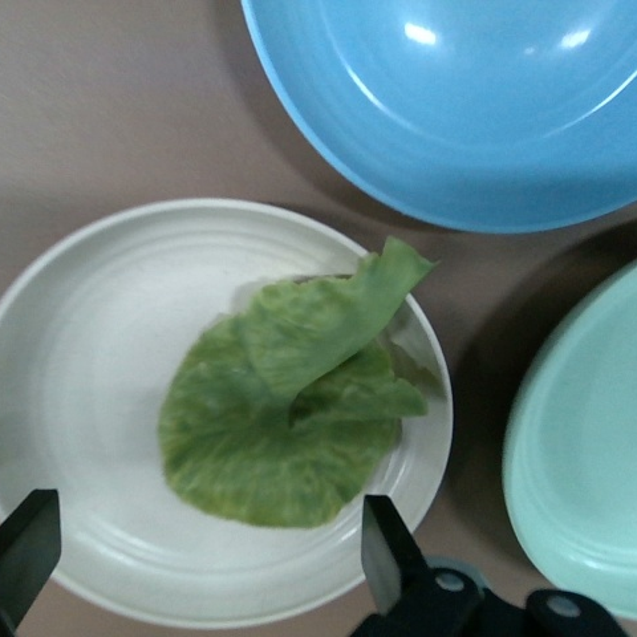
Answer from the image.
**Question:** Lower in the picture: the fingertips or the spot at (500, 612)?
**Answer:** the spot at (500, 612)

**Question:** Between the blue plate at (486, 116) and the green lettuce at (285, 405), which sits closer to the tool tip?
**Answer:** the green lettuce

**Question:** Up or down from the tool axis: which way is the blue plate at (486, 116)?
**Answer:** up

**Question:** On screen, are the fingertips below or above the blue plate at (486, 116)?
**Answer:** below

